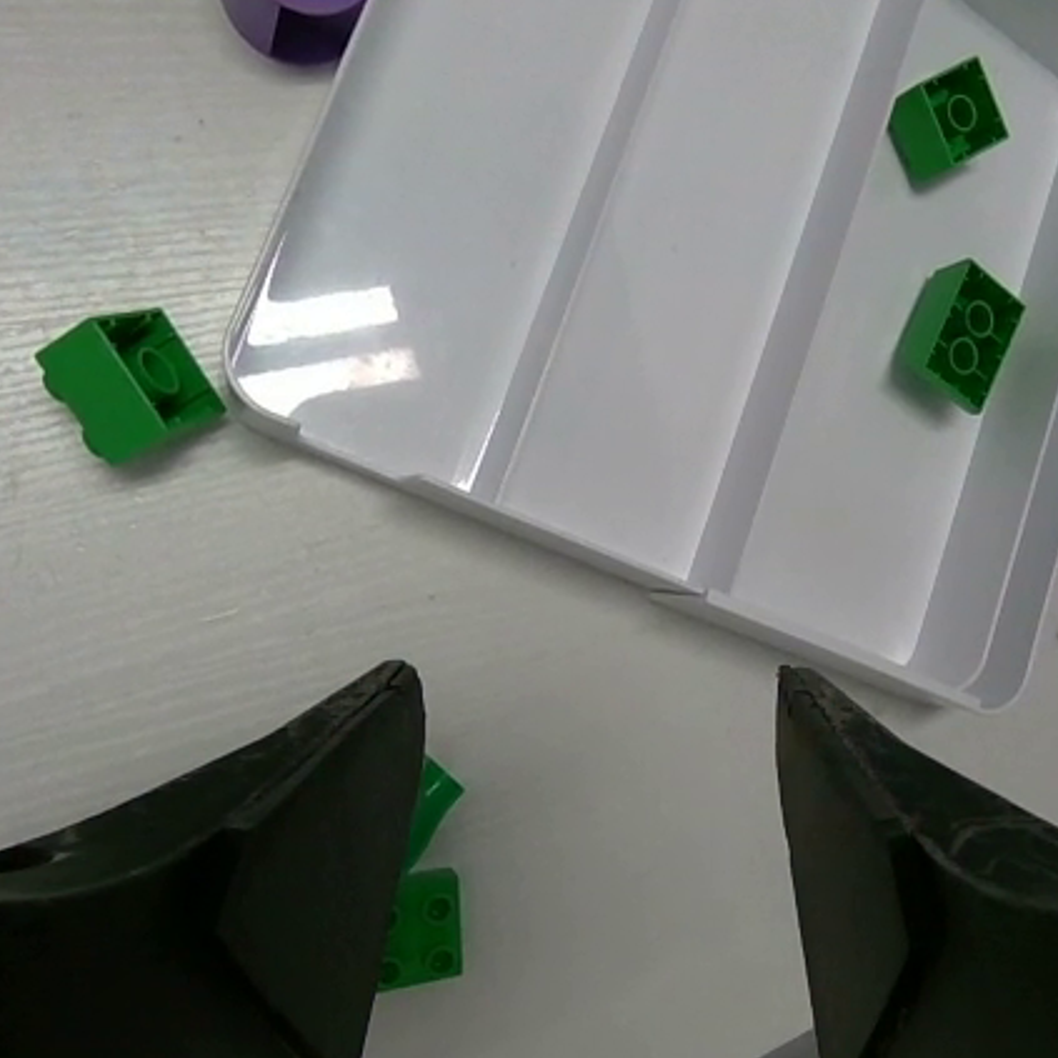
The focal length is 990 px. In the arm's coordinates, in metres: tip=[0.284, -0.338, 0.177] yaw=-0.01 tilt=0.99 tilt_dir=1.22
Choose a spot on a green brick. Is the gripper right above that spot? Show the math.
Green brick: at (959, 331)
Going straight down, the gripper lands at: (366, 643)
Error right in the image ≈ 0.206 m
Error up in the image ≈ 0.113 m
Image right, in the arm's axes = (cos(yaw), sin(yaw)) = (cos(-0.01), sin(-0.01)) = (1.000, -0.010)
Image up, in the arm's axes = (-sin(yaw), cos(yaw)) = (0.010, 1.000)
Move = error right · image right + error up · image up = 0.206 · (1.000, -0.010) + 0.113 · (0.010, 1.000) = (0.207, 0.111) m
Goal = tip + move = (0.284, -0.338) + (0.207, 0.111) = (0.491, -0.227) m
Length of the move = √(0.207² + 0.111²) = 0.235 m
Lined up (within 0.02 m)? 0.235 ≥ 0.02, so no
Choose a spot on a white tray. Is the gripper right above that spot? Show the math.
White tray: at (604, 248)
Going straight down, the gripper lands at: (366, 643)
Error right in the image ≈ 0.073 m
Error up in the image ≈ 0.129 m
Image right, in the arm's axes = (cos(yaw), sin(yaw)) = (cos(-0.01), sin(-0.01)) = (1.000, -0.010)
Image up, in the arm's axes = (-sin(yaw), cos(yaw)) = (0.010, 1.000)
Move = error right · image right + error up · image up = 0.073 · (1.000, -0.010) + 0.129 · (0.010, 1.000) = (0.074, 0.128) m
Goal = tip + move = (0.284, -0.338) + (0.074, 0.128) = (0.358, -0.210) m
Length of the move = √(0.074² + 0.128²) = 0.148 m
Lined up (within 0.02 m)? 0.148 ≥ 0.02, so no
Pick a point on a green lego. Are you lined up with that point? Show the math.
Green lego: at (118, 368)
Going straight down, the gripper lands at: (366, 643)
Error right in the image ≈ -0.068 m
Error up in the image ≈ 0.068 m
Image right, in the arm's axes = (cos(yaw), sin(yaw)) = (cos(-0.01), sin(-0.01)) = (1.000, -0.010)
Image up, in the arm's axes = (-sin(yaw), cos(yaw)) = (0.010, 1.000)
Move = error right · image right + error up · image up = -0.068 · (1.000, -0.010) + 0.068 · (0.010, 1.000) = (-0.067, 0.069) m
Goal = tip + move = (0.284, -0.338) + (-0.067, 0.069) = (0.217, -0.269) m
Length of the move = √((-0.067)² + 0.069²) = 0.096 m
Lined up (within 0.02 m)? 0.096 ≥ 0.02, so no
